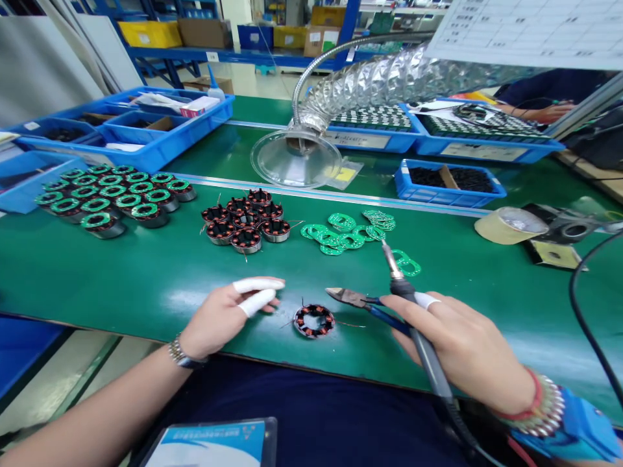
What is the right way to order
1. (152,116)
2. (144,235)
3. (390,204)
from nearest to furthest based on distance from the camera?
1. (144,235)
2. (390,204)
3. (152,116)

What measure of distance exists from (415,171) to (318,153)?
0.836 feet

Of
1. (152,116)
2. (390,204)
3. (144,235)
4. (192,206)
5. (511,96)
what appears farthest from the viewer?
(511,96)

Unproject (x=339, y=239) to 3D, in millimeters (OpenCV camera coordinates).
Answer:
(50, 15, 384)

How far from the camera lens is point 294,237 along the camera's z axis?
1.269 feet

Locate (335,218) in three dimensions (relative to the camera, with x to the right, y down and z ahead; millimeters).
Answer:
(45, -42, 419)

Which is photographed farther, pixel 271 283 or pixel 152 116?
pixel 152 116

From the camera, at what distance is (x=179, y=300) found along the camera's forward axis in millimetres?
272

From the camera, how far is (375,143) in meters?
0.636

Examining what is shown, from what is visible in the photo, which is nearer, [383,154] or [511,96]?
[383,154]

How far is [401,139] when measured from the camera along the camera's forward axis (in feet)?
2.060

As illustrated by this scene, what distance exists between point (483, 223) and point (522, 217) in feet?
0.247

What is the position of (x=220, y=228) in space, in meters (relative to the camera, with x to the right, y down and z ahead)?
(-0.164, -0.011, 0.347)

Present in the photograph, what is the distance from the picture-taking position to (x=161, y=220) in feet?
1.199

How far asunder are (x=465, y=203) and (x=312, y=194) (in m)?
0.353

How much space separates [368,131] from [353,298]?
62.4 cm

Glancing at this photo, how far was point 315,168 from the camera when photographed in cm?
49.0

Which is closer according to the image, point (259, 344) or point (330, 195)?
point (259, 344)

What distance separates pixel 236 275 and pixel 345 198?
0.329 m

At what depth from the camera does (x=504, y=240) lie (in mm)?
440

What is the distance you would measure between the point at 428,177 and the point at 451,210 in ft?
0.389

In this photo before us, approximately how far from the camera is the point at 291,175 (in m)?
0.448

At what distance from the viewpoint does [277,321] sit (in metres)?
0.283
